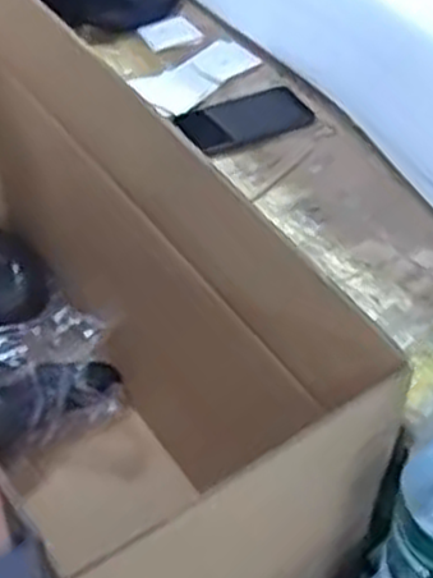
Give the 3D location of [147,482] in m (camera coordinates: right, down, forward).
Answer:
(-0.087, 0.247, 1.258)

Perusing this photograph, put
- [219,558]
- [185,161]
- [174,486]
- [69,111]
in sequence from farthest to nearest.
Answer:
[174,486], [69,111], [185,161], [219,558]

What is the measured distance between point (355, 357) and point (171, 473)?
1.790ft

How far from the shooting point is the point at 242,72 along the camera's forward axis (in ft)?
3.981

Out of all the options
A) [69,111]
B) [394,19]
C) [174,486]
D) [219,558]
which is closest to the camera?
[219,558]

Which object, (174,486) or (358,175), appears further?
(174,486)

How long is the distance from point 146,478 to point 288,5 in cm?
62.6

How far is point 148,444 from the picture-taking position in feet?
4.254

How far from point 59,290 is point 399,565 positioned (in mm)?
783

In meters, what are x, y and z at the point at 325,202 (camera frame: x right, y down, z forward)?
(0.121, -0.096, 1.052)

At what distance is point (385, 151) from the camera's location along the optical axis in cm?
105.3

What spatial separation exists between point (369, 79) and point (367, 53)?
3.0 cm

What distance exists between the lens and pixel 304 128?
1139 mm

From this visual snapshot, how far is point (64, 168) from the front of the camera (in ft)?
3.934

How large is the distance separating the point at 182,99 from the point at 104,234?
19.7 centimetres

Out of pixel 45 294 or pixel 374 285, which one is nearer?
pixel 374 285

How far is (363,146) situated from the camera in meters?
1.096

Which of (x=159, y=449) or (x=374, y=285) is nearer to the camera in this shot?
(x=374, y=285)

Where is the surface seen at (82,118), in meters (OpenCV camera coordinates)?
(-0.152, -0.195, 1.088)

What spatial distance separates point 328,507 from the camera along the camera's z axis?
0.776 meters

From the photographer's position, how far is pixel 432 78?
0.973 m

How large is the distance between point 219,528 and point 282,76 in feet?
1.983

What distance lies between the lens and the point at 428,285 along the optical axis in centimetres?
95.9
